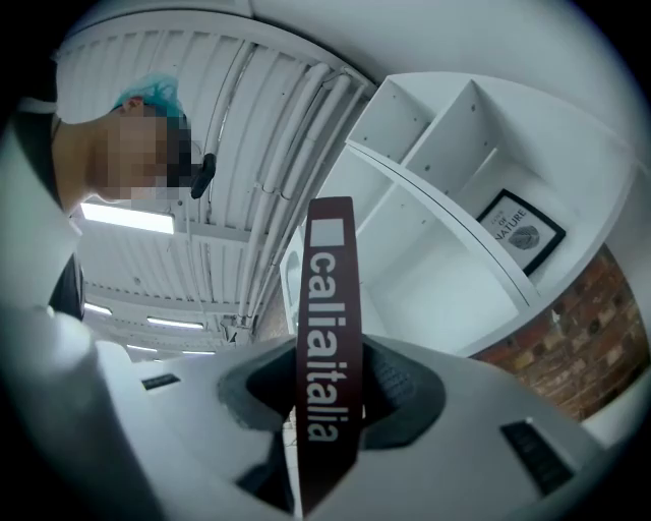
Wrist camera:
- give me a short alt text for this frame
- Fisheye gripper-camera view of a dark labeled strip held upright, with white shelving, a person and an industrial ceiling behind.
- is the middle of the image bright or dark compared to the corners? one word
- Bright
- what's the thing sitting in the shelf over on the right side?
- It's a black-framed print with text and a dark round graphic on it.
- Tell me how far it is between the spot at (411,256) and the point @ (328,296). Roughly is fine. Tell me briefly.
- Around 48 centimetres.
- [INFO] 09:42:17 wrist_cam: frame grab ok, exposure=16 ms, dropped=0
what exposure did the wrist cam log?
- 16 ms
